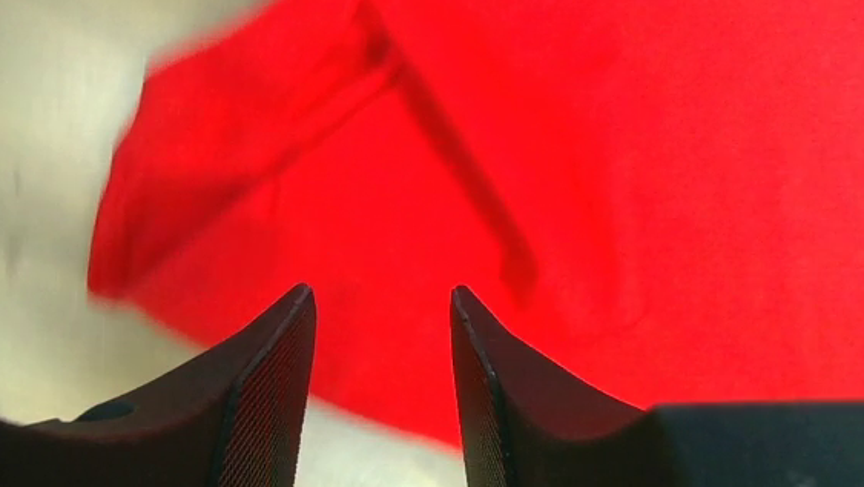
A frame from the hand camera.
Along where the gripper points, the separation between its tips and the cloth at (x=579, y=86) is 6.0 in.
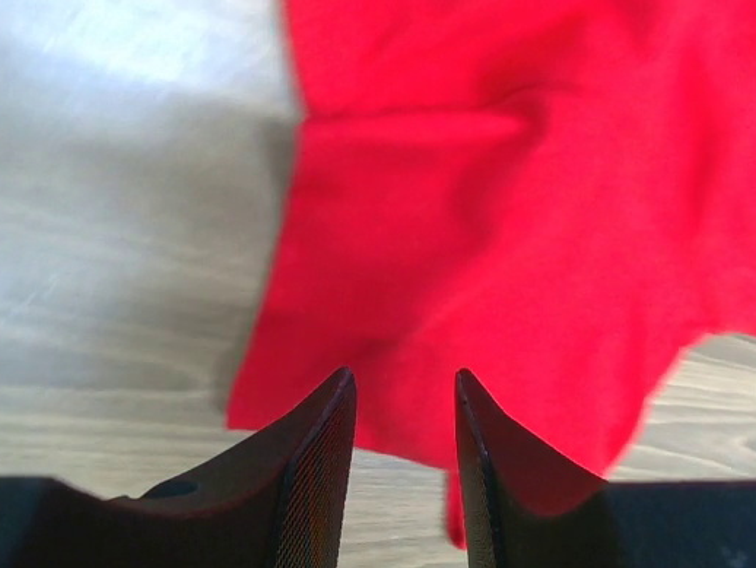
Along where the gripper points, the separation between its tips and the cloth at (x=578, y=164) is 3.2 in.
